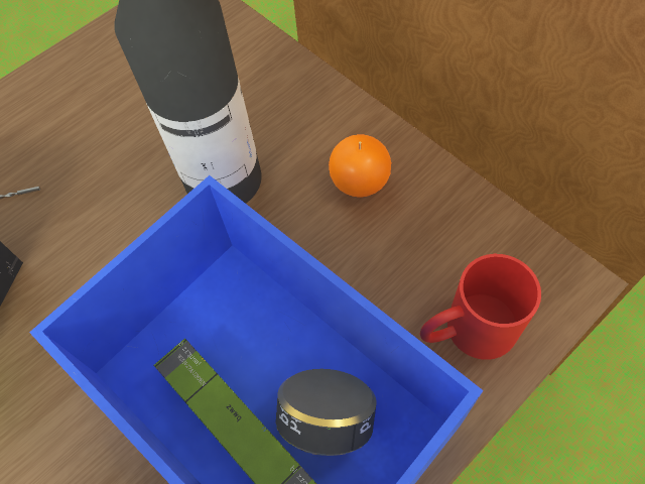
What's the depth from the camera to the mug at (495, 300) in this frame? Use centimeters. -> 61.9 cm
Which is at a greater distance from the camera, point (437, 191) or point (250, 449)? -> point (437, 191)
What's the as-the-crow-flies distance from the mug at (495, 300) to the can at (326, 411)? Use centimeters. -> 21.8 cm
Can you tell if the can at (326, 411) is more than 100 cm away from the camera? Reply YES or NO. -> NO
